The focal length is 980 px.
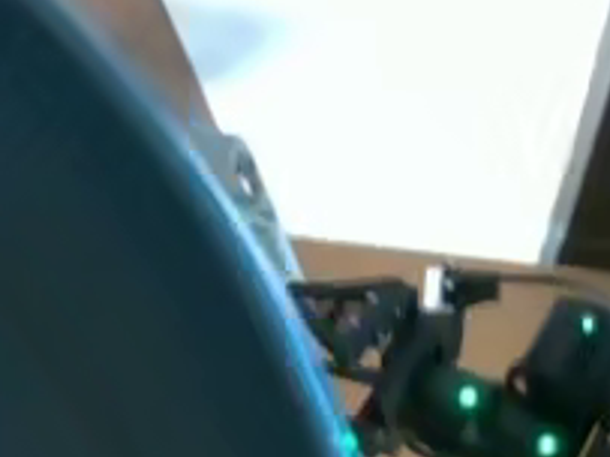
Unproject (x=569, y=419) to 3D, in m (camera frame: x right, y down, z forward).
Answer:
(0.167, 0.120, 0.595)

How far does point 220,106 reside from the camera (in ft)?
3.301

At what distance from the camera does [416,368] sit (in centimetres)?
61.9

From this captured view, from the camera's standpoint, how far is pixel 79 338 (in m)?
0.131

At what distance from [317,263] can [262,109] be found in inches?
13.10

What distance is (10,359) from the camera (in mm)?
137

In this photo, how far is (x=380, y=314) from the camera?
0.611m

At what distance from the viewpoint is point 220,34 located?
2.914 ft

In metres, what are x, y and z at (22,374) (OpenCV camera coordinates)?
(-0.038, 0.020, 0.136)

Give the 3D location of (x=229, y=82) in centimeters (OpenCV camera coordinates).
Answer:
(-6.9, -13.6, 95.9)

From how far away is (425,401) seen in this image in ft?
2.015

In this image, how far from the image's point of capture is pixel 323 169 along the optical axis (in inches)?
44.12

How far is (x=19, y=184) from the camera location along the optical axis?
129mm
